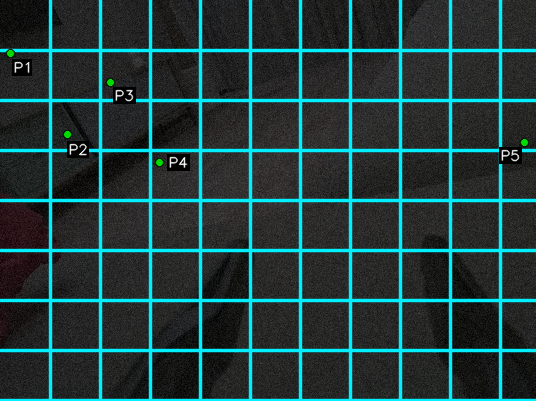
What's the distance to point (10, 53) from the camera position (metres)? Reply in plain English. Somewhere near 2.45 m.
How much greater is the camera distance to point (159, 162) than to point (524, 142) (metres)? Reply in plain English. Point (159, 162) sits 2.06 m further back.
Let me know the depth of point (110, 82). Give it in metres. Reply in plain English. 2.49 m.
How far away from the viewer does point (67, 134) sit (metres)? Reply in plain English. Somewhere near 2.27 m.
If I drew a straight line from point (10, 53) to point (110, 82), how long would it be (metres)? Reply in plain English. approx 0.52 m
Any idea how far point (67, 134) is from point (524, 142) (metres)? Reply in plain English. Just about 2.26 m.
